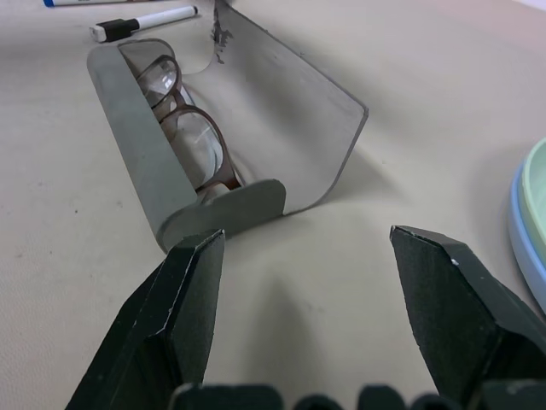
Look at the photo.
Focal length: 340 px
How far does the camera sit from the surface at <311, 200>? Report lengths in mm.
172

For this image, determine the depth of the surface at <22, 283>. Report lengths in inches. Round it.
5

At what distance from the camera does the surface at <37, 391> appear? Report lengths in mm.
107

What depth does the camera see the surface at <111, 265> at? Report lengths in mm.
140

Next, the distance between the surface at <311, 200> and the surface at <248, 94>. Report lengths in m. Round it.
0.10

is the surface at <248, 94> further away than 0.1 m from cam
Yes

